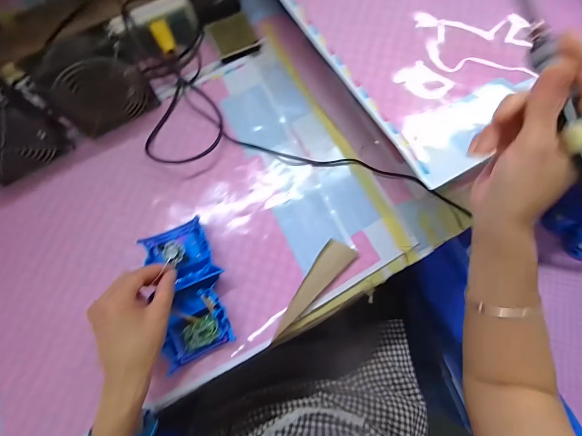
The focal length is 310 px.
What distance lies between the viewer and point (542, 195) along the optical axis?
0.223 metres

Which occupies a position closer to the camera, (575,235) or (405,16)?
(405,16)

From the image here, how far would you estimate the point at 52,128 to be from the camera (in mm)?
436

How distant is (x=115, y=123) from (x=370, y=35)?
383 millimetres

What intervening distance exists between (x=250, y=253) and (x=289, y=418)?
266 millimetres

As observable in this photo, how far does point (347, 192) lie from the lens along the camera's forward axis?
1.399 feet

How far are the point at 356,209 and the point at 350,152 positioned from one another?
86 mm

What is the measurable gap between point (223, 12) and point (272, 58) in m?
0.109

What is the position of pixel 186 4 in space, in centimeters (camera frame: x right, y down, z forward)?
(-16.1, -33.0, 47.2)

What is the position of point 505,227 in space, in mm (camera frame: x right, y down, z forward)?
(172, 8, 244)

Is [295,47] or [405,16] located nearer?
[405,16]

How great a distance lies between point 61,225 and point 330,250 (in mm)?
372

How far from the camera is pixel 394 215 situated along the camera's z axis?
0.421 m

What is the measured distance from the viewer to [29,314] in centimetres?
38.1

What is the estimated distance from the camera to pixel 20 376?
0.360m

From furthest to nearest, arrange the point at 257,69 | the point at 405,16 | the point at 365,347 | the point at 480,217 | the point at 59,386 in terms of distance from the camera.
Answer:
the point at 365,347 > the point at 257,69 > the point at 405,16 > the point at 59,386 > the point at 480,217

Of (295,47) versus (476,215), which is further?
(295,47)

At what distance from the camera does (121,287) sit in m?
0.299

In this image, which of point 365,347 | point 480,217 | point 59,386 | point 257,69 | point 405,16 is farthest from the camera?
point 365,347

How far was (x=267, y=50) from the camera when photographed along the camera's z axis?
492 millimetres

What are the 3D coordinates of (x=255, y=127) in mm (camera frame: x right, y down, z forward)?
(-53, -135, 455)

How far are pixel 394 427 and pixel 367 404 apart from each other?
4.8 cm

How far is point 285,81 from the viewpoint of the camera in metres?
0.480
